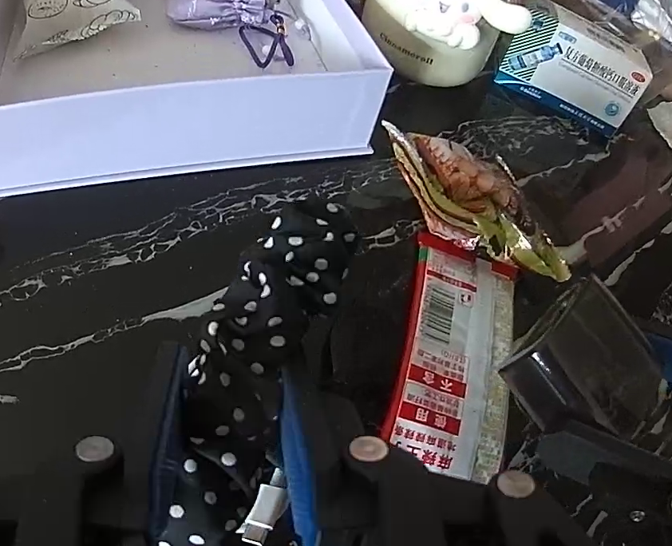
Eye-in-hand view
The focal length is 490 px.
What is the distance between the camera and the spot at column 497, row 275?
0.249 meters from the camera.
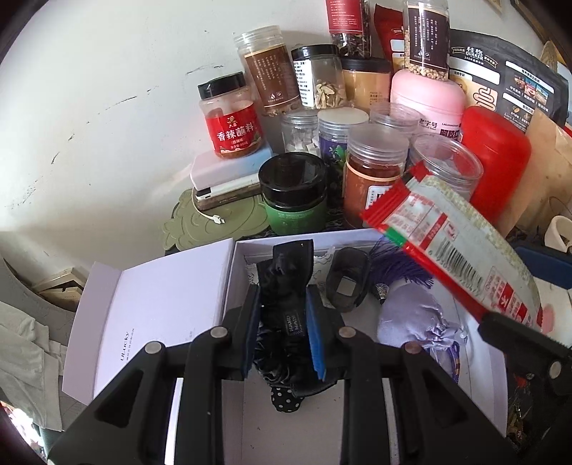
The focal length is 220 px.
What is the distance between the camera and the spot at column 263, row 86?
0.228 meters from the camera.
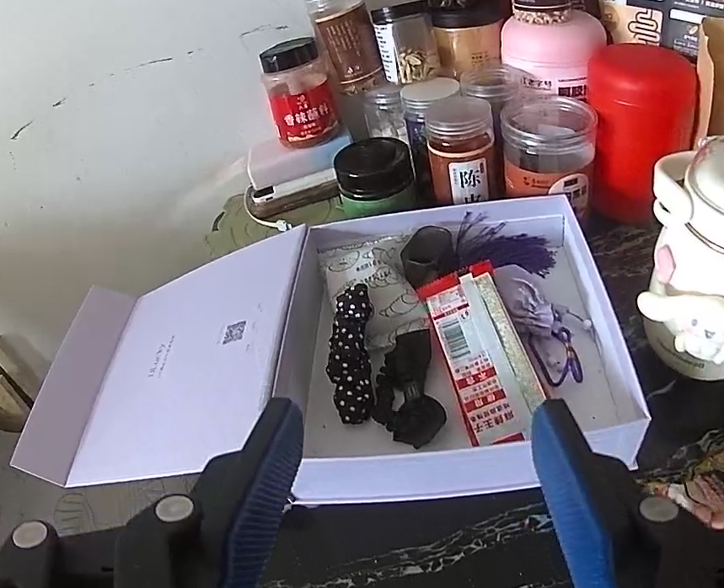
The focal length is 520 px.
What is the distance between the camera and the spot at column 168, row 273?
0.688 meters from the camera.
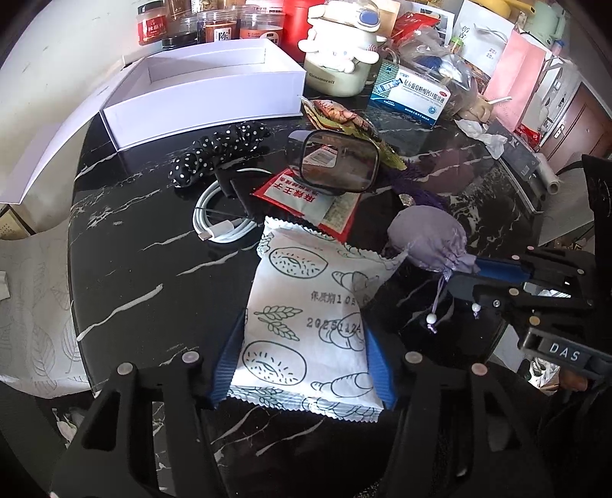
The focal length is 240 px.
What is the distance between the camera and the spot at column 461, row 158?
0.284 meters from the camera.
